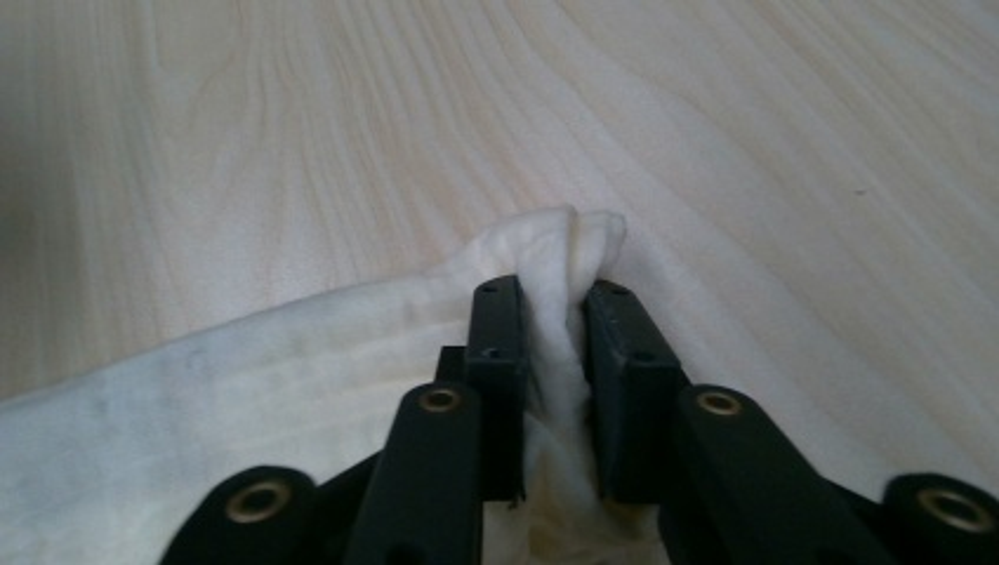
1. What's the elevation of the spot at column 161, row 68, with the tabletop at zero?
0 millimetres
